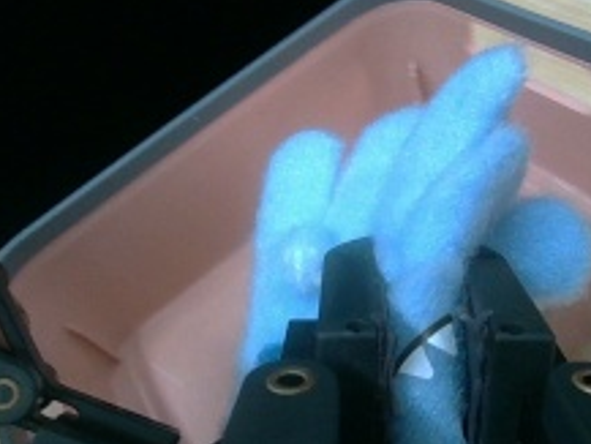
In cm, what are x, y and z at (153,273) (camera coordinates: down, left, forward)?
(2.9, 7.6, 32.8)

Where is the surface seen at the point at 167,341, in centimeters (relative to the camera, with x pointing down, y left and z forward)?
(6.6, 6.9, 32.6)

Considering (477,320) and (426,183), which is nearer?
(477,320)

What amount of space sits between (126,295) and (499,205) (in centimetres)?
26.3

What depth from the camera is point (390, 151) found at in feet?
0.357

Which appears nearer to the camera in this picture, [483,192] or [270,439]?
[270,439]

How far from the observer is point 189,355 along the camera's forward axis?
0.314 m

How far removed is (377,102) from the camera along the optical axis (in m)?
0.348

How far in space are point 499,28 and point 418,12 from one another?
54 mm

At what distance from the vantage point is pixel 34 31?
1.640ft

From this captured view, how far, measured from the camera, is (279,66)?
309 millimetres

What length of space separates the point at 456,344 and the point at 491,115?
39 millimetres

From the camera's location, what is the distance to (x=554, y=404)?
64 mm

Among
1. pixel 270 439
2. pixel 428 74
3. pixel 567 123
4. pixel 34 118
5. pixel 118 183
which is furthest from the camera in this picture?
pixel 34 118

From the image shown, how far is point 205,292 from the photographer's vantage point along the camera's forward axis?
33.7 centimetres

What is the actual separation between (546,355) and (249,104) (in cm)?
25.7

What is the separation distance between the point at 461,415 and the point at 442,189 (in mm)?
36

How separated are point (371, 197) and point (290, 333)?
3.0 cm

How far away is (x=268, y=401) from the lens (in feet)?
0.215

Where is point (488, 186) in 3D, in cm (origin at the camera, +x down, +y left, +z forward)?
(-0.6, -3.1, 9.4)

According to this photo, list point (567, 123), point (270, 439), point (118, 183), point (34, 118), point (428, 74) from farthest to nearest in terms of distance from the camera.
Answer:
point (34, 118), point (428, 74), point (118, 183), point (567, 123), point (270, 439)

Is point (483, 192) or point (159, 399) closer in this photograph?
point (483, 192)

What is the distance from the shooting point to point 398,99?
13.67 inches
